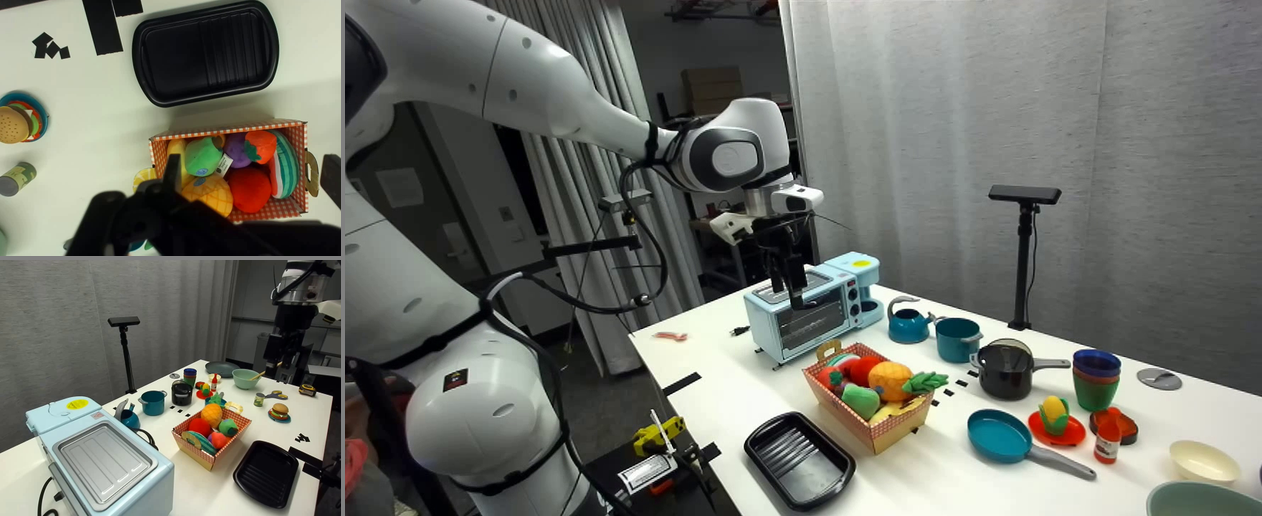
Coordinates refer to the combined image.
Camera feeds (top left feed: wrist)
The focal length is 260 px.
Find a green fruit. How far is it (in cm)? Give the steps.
Position in the image: (204, 156)
Endpoints: (200, 139), (206, 176)
Span in pixels = √((206 - 200)² + (176 - 139)²) = 37 px
Actual span ≈ 6.4 cm
Distance from the camera = focal length · actual span / span in pixels = 260 · 6.4 / 37 = 45.0 cm
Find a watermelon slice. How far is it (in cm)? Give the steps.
Position in the image: (287, 167)
Endpoints: (268, 165), (297, 161)
Span in pixels = √((297 - 268)² + (165 - 161)²) = 29 px
Actual span ≈ 4.9 cm
Distance from the camera = focal length · actual span / span in pixels = 260 · 4.9 / 29 = 43.9 cm
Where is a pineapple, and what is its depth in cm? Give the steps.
Position in the image: (216, 195)
Endpoints: (189, 181), (232, 200)
Span in pixels = √((232 - 189)² + (200 - 181)²) = 47 px
Actual span ≈ 8.1 cm
Distance from the camera = focal length · actual span / span in pixels = 260 · 8.1 / 47 = 44.8 cm
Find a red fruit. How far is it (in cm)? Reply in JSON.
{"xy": [250, 190], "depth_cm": 44.9}
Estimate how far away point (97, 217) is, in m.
0.096
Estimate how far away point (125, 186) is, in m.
0.568
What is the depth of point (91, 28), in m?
0.470
